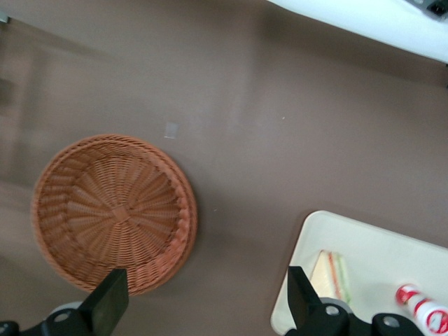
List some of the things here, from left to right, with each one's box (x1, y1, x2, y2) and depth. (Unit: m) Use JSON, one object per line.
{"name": "brown wicker basket", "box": [33, 134, 197, 295], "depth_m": 0.520}
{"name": "white tray", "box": [271, 211, 448, 335], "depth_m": 0.543}
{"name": "red and white bottle", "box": [396, 284, 448, 336], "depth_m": 0.466}

